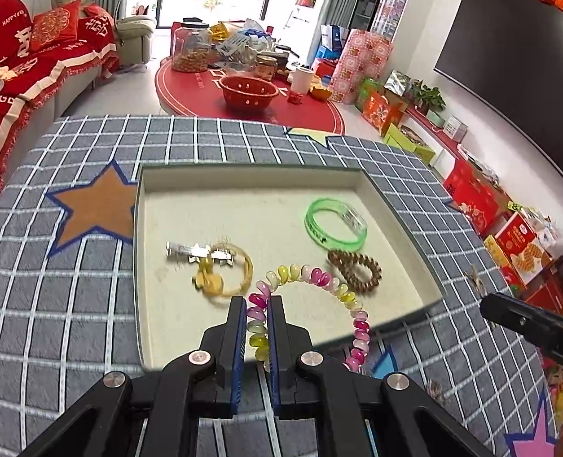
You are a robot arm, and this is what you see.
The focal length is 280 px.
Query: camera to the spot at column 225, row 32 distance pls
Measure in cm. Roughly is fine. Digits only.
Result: 119
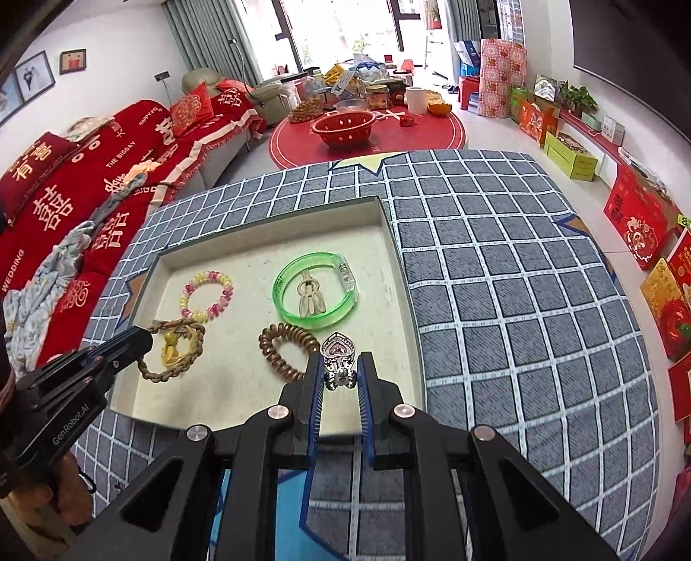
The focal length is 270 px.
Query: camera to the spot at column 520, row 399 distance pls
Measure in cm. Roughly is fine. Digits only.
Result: 15
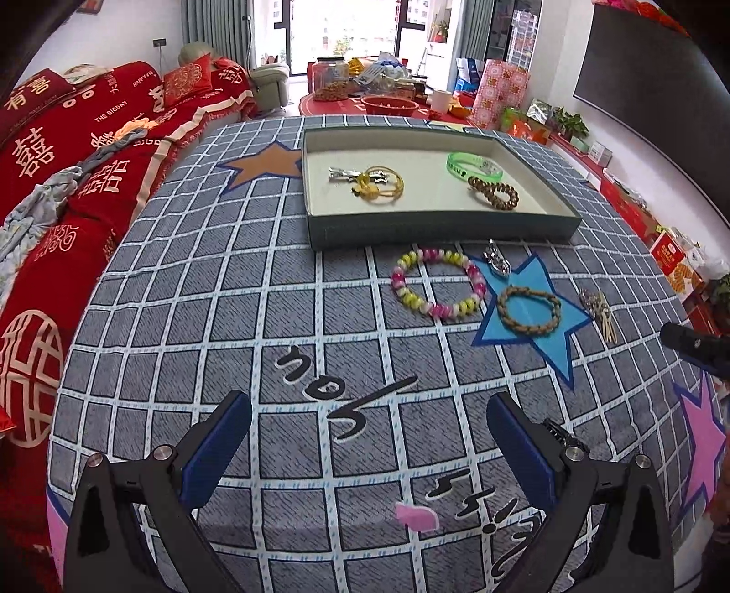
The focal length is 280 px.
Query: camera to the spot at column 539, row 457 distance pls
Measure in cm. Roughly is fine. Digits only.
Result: 6
